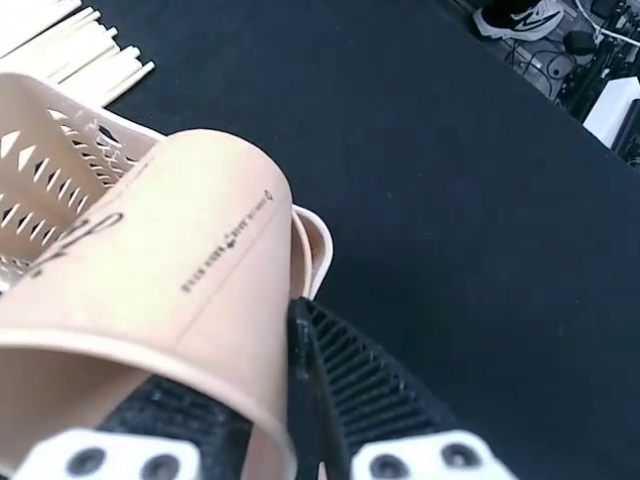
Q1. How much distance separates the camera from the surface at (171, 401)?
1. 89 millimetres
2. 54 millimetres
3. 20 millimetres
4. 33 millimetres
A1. 1. 89 millimetres

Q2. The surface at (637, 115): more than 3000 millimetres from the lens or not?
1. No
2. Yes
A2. 1. No

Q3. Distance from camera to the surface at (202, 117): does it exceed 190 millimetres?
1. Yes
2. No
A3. 1. Yes

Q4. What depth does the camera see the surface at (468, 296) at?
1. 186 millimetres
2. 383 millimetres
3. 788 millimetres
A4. 2. 383 millimetres

